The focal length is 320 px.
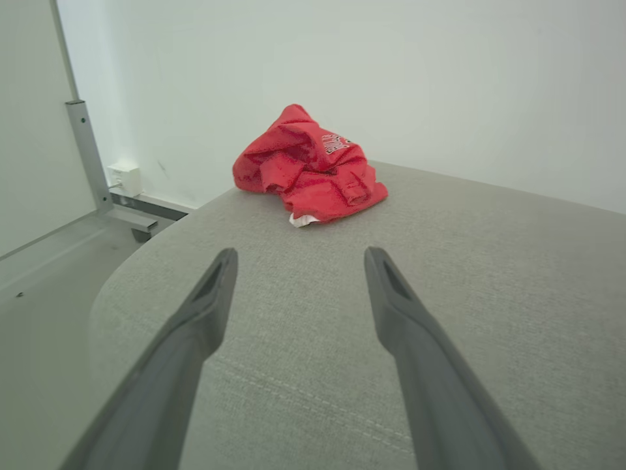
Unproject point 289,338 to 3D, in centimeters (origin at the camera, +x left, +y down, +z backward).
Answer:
(2.0, 8.5, -25.5)

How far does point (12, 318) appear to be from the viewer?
0.644 meters

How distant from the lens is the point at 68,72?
75.2 centimetres

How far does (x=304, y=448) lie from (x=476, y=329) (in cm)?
16.6

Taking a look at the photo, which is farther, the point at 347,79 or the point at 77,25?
the point at 77,25

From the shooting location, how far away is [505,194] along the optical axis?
1.566ft

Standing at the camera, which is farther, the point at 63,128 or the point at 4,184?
the point at 63,128

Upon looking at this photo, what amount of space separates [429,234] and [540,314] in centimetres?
13.1

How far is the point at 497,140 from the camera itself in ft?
2.090

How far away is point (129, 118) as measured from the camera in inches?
36.39

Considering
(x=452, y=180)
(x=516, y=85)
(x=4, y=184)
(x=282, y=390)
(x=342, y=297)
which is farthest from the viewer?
(x=4, y=184)

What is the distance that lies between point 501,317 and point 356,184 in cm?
19.7

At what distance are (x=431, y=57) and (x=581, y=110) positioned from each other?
28.4 centimetres

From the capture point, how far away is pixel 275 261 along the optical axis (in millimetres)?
322

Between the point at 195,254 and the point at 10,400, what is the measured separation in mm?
500

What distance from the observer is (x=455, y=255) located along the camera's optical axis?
0.331 meters

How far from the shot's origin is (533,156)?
629 mm

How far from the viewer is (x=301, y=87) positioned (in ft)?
2.366

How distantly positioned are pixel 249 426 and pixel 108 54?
1046mm

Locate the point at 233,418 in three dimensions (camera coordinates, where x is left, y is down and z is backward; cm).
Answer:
(6.1, 14.2, -23.3)

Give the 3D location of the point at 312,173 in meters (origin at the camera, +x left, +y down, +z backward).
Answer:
(0.001, -0.074, -0.387)

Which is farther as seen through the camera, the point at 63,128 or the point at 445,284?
the point at 63,128

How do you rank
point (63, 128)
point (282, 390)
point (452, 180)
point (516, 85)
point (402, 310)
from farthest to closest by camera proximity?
point (63, 128) > point (516, 85) > point (452, 180) > point (282, 390) > point (402, 310)
